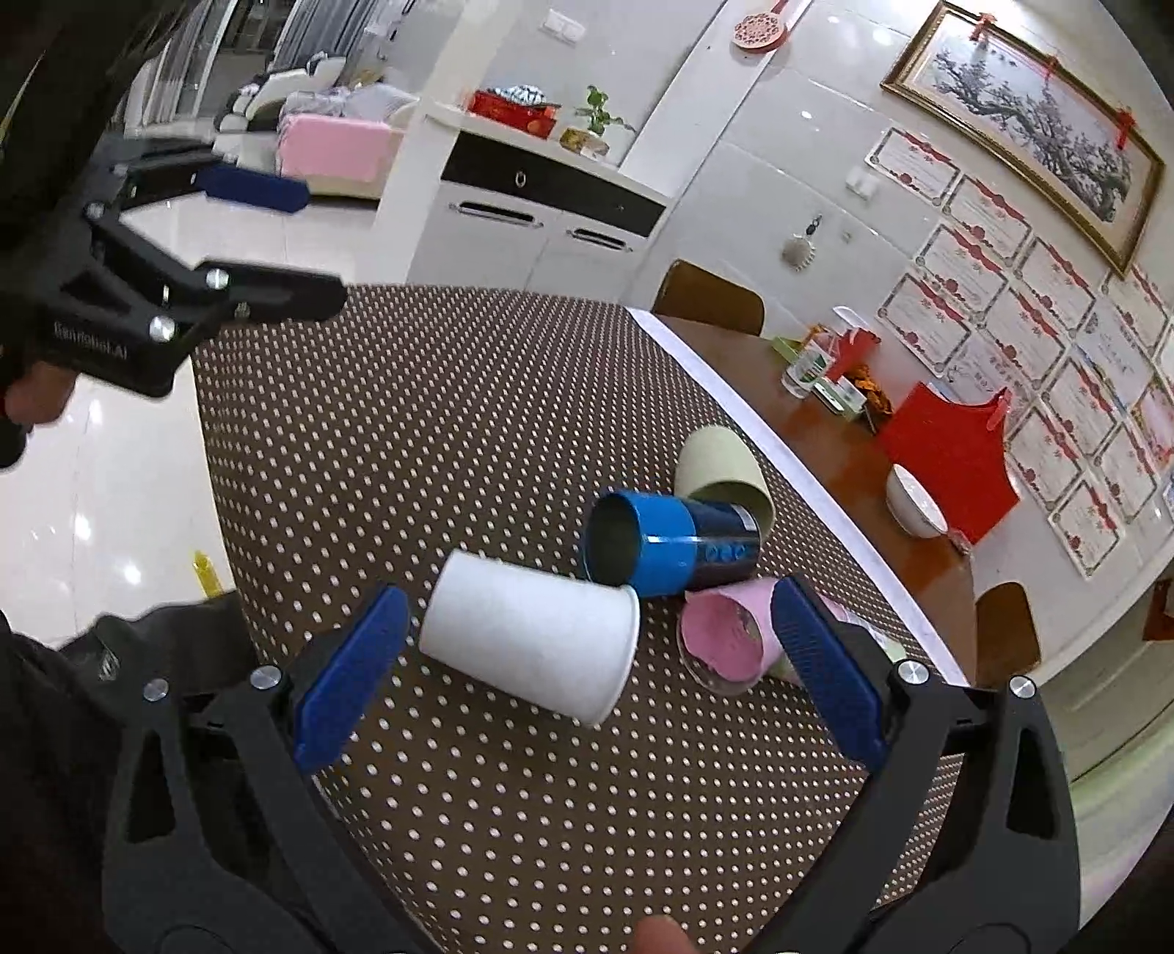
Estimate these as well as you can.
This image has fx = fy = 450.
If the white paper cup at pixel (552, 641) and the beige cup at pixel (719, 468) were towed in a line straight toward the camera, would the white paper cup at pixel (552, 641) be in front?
Yes.
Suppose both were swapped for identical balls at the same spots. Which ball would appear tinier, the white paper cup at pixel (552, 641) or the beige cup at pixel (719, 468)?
The beige cup.
